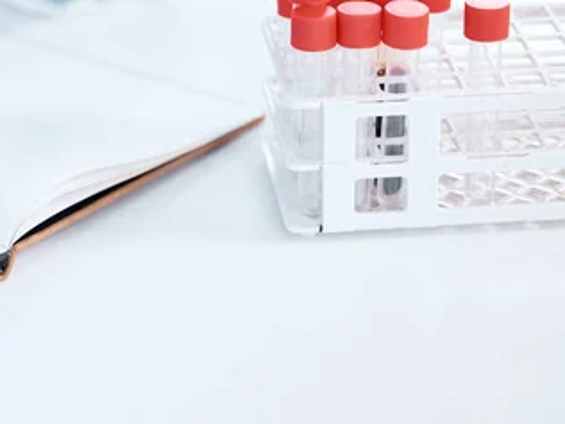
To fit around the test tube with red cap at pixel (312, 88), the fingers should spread 1.6 cm.
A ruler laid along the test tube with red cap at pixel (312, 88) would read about 9.3 cm.
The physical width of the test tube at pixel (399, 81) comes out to 1.5 cm.
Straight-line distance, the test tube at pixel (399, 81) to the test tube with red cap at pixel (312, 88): 4.6 cm.
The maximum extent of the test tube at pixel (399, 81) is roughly 9.1 cm.
